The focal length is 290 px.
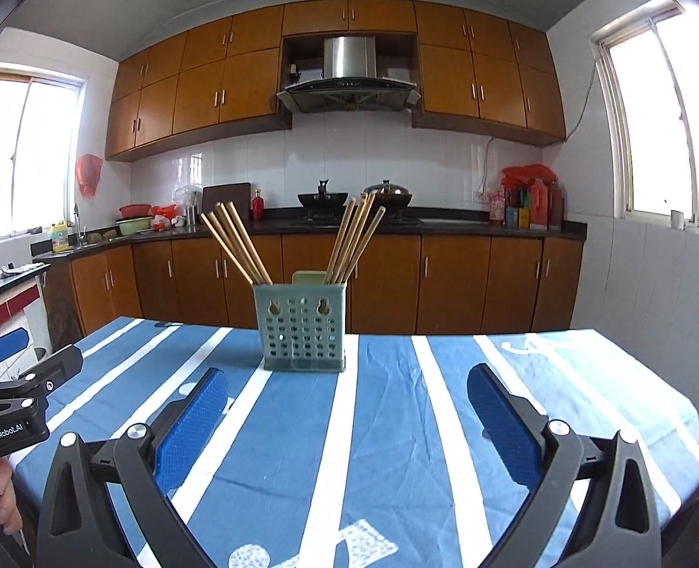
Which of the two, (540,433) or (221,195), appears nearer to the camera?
(540,433)

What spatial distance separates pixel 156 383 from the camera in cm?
35.3

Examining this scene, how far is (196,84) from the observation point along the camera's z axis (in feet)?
4.74

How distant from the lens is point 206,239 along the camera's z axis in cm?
152.3

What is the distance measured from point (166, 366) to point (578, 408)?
25.33 inches

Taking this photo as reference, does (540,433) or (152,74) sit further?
(152,74)

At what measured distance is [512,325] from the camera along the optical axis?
1.58 m

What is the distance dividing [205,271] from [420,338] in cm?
144.8

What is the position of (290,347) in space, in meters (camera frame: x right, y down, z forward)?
(-0.087, 0.093, 0.413)

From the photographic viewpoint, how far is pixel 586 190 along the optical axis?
1.34 meters

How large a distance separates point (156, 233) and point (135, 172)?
95.2 cm

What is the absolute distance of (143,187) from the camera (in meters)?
2.02

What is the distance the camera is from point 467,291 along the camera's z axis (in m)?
1.54

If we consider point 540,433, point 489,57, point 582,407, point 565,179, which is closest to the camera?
point 540,433

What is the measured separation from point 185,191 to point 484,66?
7.782 feet

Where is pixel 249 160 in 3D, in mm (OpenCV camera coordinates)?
(-744, -928, 1937)

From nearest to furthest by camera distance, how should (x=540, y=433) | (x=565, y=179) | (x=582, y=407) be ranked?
(x=540, y=433) → (x=582, y=407) → (x=565, y=179)

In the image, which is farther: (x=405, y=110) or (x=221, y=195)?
(x=221, y=195)

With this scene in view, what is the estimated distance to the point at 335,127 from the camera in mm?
1854

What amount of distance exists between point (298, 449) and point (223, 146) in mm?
2265

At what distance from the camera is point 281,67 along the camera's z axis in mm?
1435

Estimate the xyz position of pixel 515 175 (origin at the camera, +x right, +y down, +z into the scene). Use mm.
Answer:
(1185, -781, 1722)

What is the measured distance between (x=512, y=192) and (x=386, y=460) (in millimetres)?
2063
